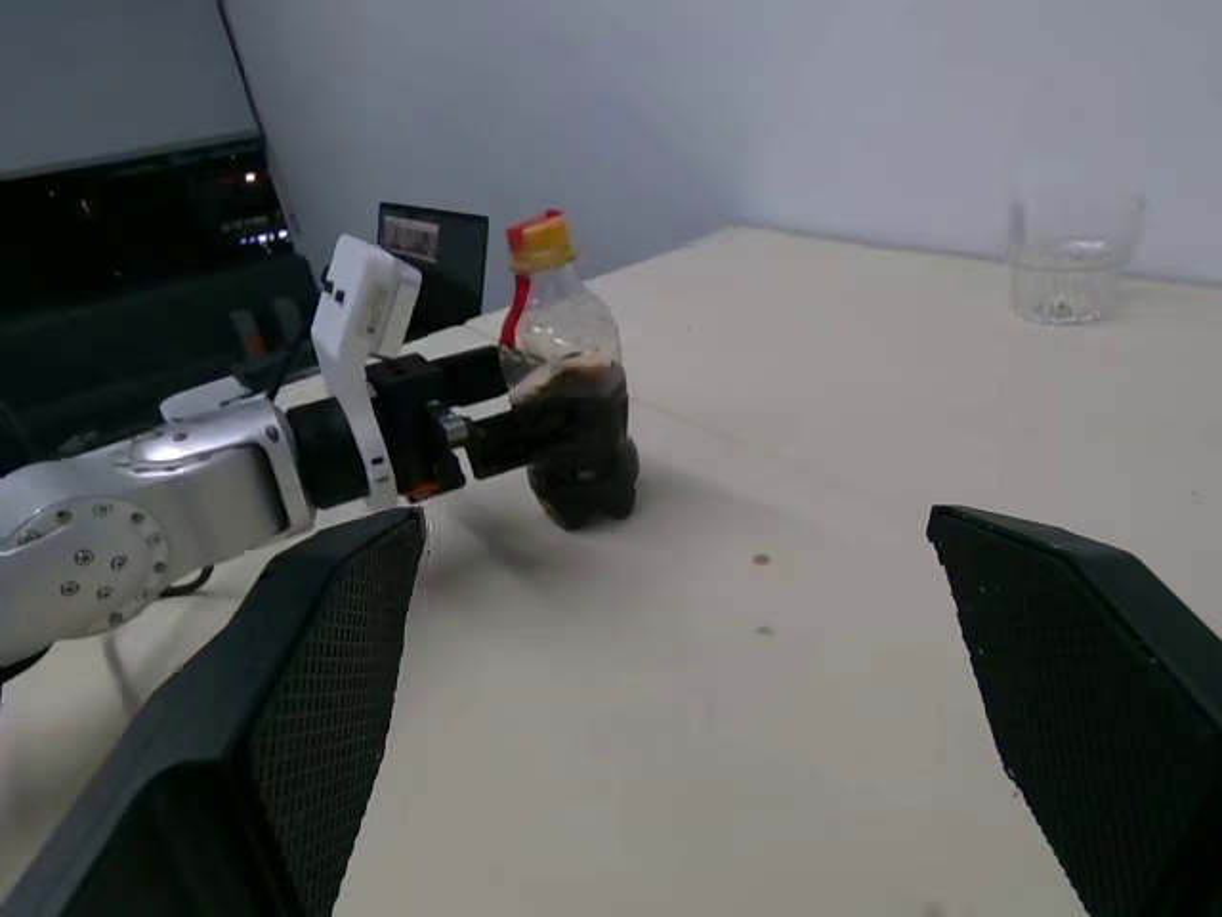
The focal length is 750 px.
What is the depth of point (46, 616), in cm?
26.9
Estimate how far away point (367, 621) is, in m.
0.08
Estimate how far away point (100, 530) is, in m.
0.28
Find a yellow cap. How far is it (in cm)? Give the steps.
Pixel: (541, 247)
Endpoints: (510, 247), (568, 235)
Span in pixels = sqrt((568 - 510)^2 + (247 - 235)^2) = 59 px
Actual span: about 2.7 cm
Distance from the camera = focal length * actual span / span in pixels = 750 * 2.7 / 59 = 34.3 cm
